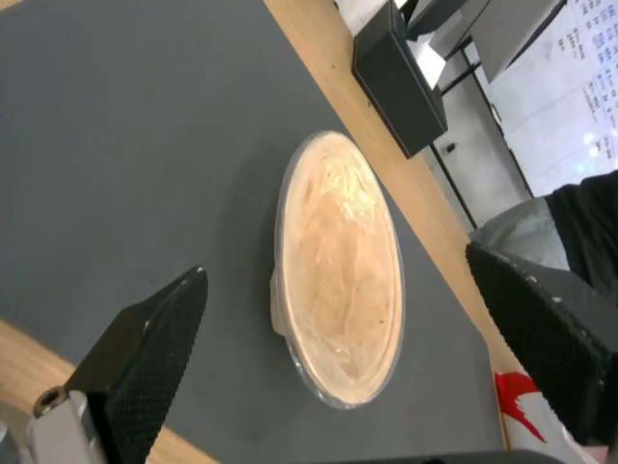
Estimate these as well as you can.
### Give the 3D distance separating the bowl near 341,270 and the spot at pixel 421,95. Answer in centimetres. Number only.
39.7

### Quick one: depth of the spot at pixel 454,33? Answer in centimetres. Number only.
226.7

### Measure the straight-line distance from the spot at pixel 527,71 to the spot at pixel 56,367. Answer in centimetres. Number only.
280.1

### What's the depth to the spot at pixel 527,71? Answer in centimetres. Number only.
219.7

### is the bowl near 341,270 behind the spot at pixel 95,123 depth-wise
(Y/N)
Y.

